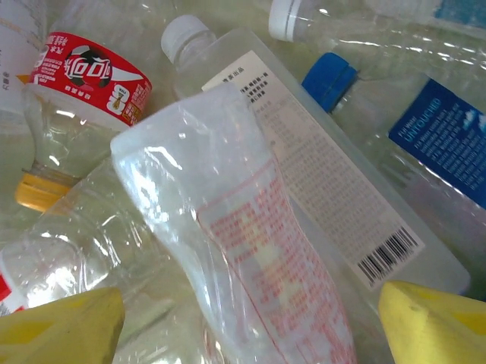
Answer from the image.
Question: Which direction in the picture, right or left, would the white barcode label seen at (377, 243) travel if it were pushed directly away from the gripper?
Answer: Right

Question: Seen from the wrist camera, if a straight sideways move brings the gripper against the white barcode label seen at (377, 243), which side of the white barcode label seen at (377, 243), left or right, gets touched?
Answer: Left

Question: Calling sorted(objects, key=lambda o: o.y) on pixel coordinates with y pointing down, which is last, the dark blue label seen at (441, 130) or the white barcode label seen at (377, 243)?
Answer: The white barcode label

